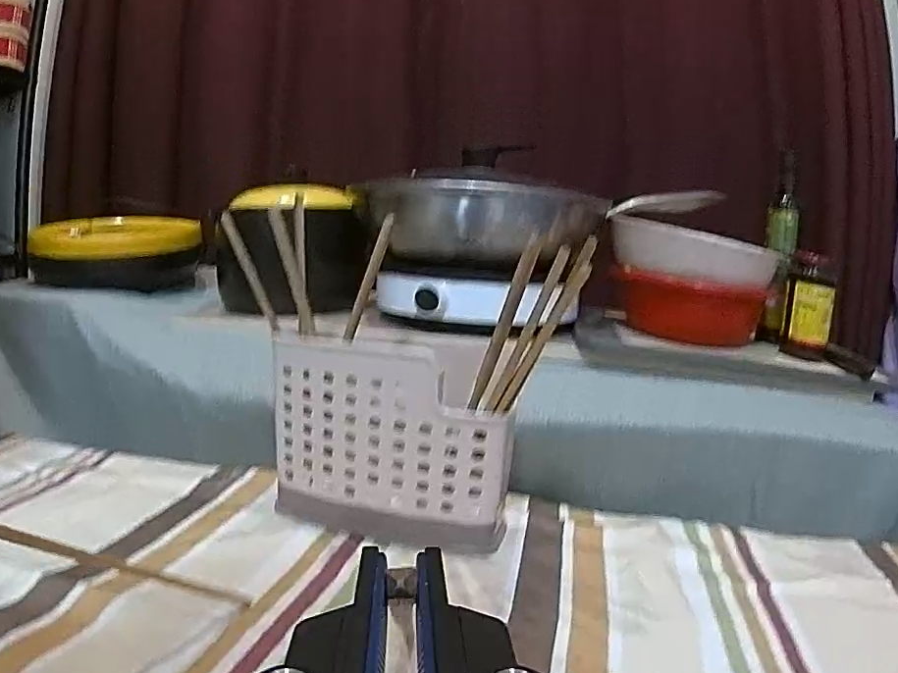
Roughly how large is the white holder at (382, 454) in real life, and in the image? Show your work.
Actual size ≈ 15.1 cm
Edge pixels: (388, 540), (394, 342)
Size in the image = √((394 - 388)² + (540 - 342)²) = 198 px
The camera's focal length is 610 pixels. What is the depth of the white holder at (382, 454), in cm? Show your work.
Distance = focal length × actual size / size in the image = 610 × 15.1 / 198 = 46.5 cm
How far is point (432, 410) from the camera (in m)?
0.422
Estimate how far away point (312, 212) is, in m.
0.743
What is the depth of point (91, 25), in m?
1.042
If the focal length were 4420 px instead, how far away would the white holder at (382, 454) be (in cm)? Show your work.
Distance = focal length × actual size / size in the image = 4420 × 15.1 / 198 = 337.1 cm
